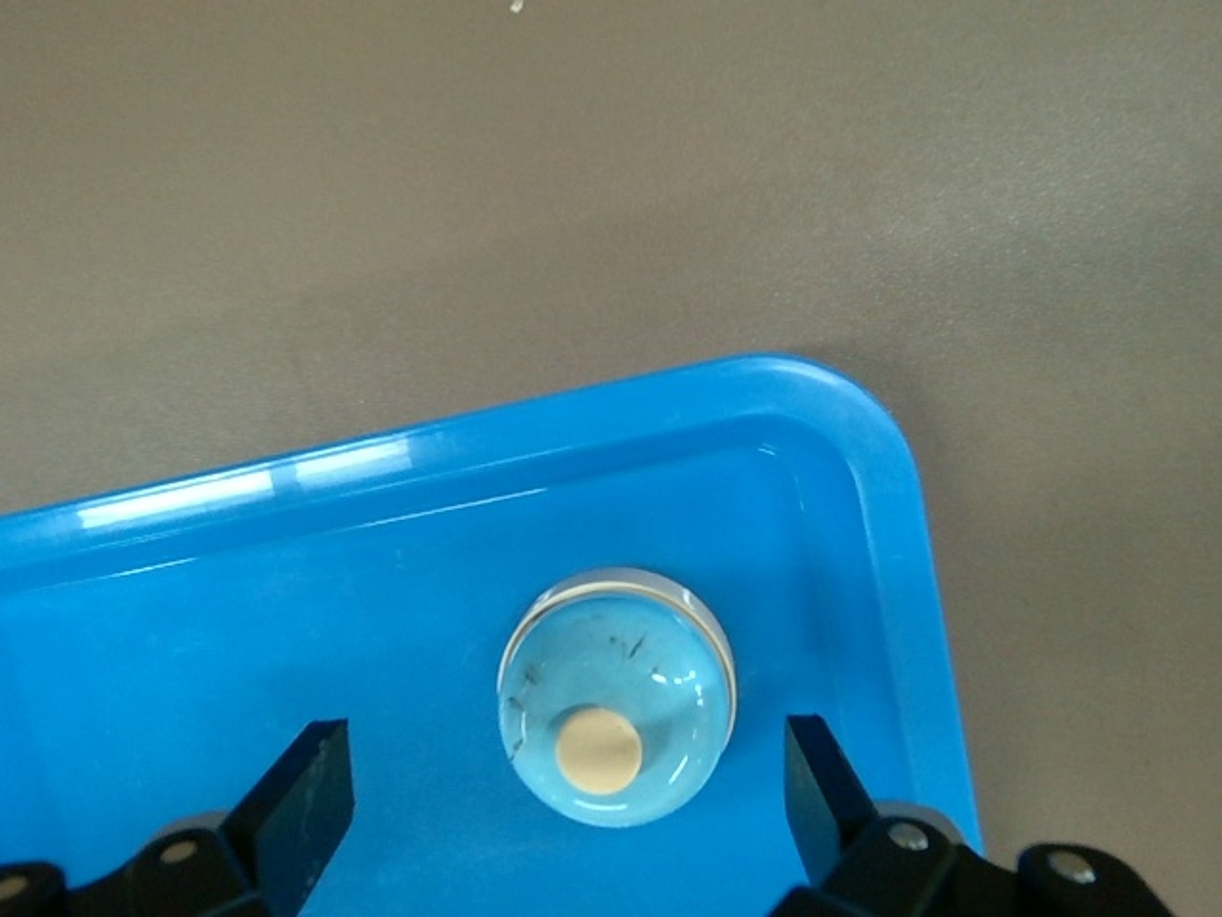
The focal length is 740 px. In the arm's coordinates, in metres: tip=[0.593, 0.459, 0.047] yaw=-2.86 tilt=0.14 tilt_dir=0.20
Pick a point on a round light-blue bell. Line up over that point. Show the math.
Round light-blue bell: pixel (613, 696)
Where the gripper would land: (568, 726)
Offset right in the picture ≈ 0.010 m
Offset up in the picture ≈ 0.005 m
Picture right, in the arm's axes = (cos(yaw), sin(yaw)) = (cos(-2.86), sin(-2.86)) = (-0.961, -0.278)
Picture up, in the arm's axes = (-sin(yaw), cos(yaw)) = (0.278, -0.961)
Move = offset right * picture right + offset up * picture up = 0.010 * (-0.961, -0.278) + 0.005 * (0.278, -0.961) = (-0.008, -0.008) m
Goal = tip + move = (0.593, 0.459) + (-0.008, -0.008) = (0.585, 0.451) m
Distance to move = sqrt((-0.008)^2 + (-0.008)^2) = 0.011 m
Lined up already (within 0.02 m)? 0.011 < 0.02, so yes
